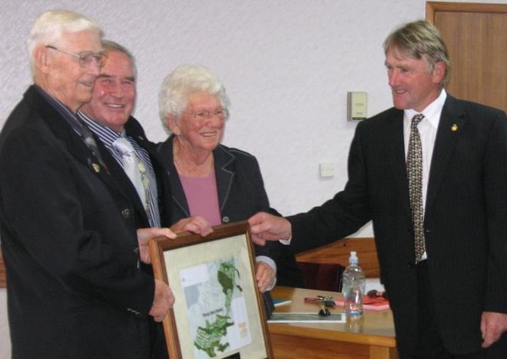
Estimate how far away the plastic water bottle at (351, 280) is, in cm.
353.5
